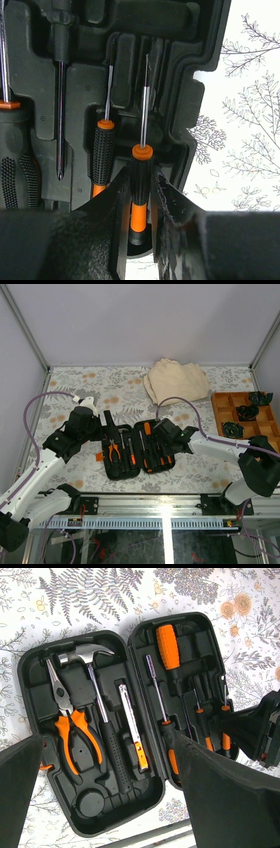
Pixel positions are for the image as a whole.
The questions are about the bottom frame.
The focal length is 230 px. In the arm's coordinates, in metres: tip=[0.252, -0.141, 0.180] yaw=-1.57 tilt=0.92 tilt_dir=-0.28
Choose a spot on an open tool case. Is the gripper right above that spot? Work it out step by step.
Open tool case: pixel (83, 824)
Going straight down, the gripper lands at: (70, 724)
Error right in the picture ~ 0.019 m
Error up in the picture ~ -0.134 m
Picture right, in the arm's axes = (cos(yaw), sin(yaw)) = (cos(-1.57), sin(-1.57)) = (0.001, -1.000)
Picture up, in the arm's axes = (-sin(yaw), cos(yaw)) = (1.000, 0.001)
Move = error right * picture right + error up * picture up = 0.019 * (0.001, -1.000) + (-0.134) * (1.000, 0.001) = (-0.134, -0.019) m
New position = tip + move = (0.252, -0.141) + (-0.134, -0.019) = (0.118, -0.160) m
Length of the move = sqrt((-0.134)**2 + (-0.019)**2) = 0.135 m
Lined up (within 0.02 m)? 0.135 >= 0.02, so no
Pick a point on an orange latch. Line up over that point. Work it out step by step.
Orange latch: pixel (46, 767)
Going straight down, the gripper lands at: (70, 724)
Error right in the picture ~ -0.029 m
Error up in the picture ~ -0.050 m
Picture right, in the arm's axes = (cos(yaw), sin(yaw)) = (cos(-1.57), sin(-1.57)) = (0.001, -1.000)
Picture up, in the arm's axes = (-sin(yaw), cos(yaw)) = (1.000, 0.001)
Move = error right * picture right + error up * picture up = -0.029 * (0.001, -1.000) + (-0.050) * (1.000, 0.001) = (-0.050, 0.029) m
New position = tip + move = (0.252, -0.141) + (-0.050, 0.029) = (0.202, -0.112) m
Length of the move = sqrt((-0.050)**2 + 0.029**2) = 0.058 m
Already lined up (within 0.02 m)? 0.058 >= 0.02, so no
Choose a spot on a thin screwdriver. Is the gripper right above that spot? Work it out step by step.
Thin screwdriver: pixel (160, 703)
Going straight down, the gripper lands at: (70, 724)
Error right in the picture ~ 0.130 m
Error up in the picture ~ 0.029 m
Picture right, in the arm's axes = (cos(yaw), sin(yaw)) = (cos(-1.57), sin(-1.57)) = (0.001, -1.000)
Picture up, in the arm's axes = (-sin(yaw), cos(yaw)) = (1.000, 0.001)
Move = error right * picture right + error up * picture up = 0.130 * (0.001, -1.000) + 0.029 * (1.000, 0.001) = (0.029, -0.130) m
New position = tip + move = (0.252, -0.141) + (0.029, -0.130) = (0.281, -0.271) m
Length of the move = sqrt(0.029**2 + (-0.130)**2) = 0.133 m
Lined up (within 0.02 m)? 0.133 >= 0.02, so no
